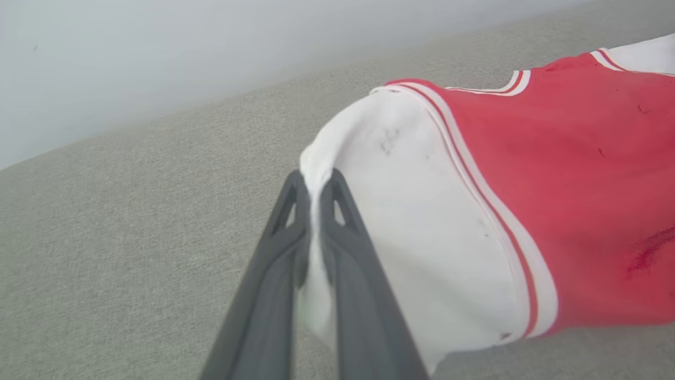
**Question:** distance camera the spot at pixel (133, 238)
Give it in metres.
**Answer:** 0.275 metres

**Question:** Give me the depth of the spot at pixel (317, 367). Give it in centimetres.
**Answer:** 20.6 centimetres

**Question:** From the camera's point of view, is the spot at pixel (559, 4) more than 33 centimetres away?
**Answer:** yes

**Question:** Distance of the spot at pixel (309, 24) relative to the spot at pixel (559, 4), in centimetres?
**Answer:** 48.5 centimetres

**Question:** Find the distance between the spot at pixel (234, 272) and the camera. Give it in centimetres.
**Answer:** 24.5 centimetres

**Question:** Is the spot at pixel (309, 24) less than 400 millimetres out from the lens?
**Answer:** no

